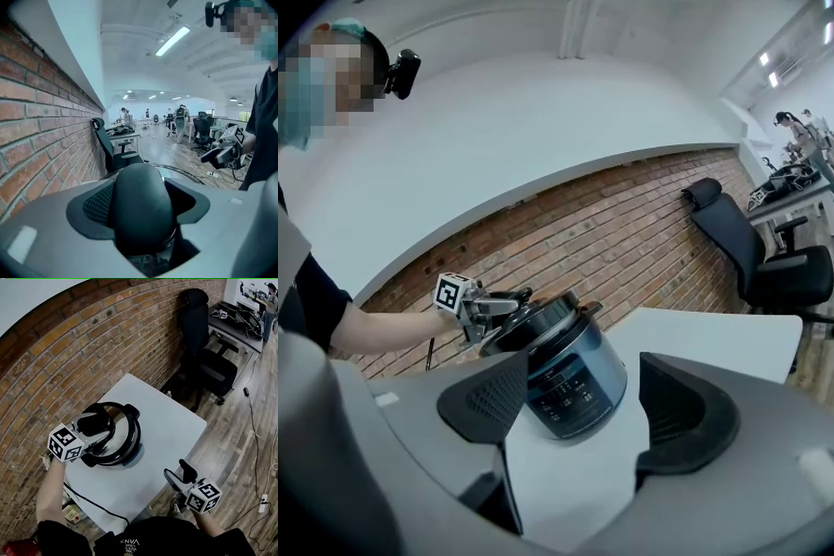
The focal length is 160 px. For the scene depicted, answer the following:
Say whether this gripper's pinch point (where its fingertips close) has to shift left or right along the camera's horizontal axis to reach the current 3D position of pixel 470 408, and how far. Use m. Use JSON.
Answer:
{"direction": "left", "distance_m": 0.042}

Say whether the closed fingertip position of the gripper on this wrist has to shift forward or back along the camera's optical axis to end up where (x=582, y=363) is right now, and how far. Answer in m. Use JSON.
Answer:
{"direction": "forward", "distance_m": 0.124}

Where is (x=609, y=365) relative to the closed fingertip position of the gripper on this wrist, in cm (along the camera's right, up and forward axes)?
(8.1, -10.6, 15.6)

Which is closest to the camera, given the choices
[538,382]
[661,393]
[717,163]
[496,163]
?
[661,393]

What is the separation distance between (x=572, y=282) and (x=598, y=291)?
0.391ft

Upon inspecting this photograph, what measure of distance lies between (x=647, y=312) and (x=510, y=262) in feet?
1.940

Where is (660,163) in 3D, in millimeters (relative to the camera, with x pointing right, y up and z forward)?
(661, 760, 804)

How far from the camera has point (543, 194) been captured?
72.1 centimetres

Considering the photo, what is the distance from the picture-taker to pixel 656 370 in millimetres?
67

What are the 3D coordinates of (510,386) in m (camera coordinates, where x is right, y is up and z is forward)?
(-0.025, -0.056, 0.077)

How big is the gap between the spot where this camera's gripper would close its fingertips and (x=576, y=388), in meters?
0.160

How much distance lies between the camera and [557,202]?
0.721 metres

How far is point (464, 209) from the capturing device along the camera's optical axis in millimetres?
553

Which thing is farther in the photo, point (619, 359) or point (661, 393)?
point (619, 359)

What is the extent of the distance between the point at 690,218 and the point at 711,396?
1.126 meters

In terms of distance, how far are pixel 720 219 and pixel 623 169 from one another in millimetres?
640

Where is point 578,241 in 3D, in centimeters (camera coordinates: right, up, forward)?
(9.6, 16.0, 70.5)

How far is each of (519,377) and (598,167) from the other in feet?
2.829

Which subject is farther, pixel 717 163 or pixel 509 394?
pixel 717 163

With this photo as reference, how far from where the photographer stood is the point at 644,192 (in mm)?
763

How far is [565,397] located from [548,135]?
3.035ft

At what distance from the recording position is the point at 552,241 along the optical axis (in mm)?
698

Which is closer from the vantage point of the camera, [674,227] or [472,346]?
[472,346]

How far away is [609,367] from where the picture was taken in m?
0.259

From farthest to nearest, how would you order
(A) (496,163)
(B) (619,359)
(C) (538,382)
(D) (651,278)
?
(D) (651,278) > (A) (496,163) > (B) (619,359) > (C) (538,382)

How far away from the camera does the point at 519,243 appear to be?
2.263ft

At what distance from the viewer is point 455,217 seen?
55.0 cm
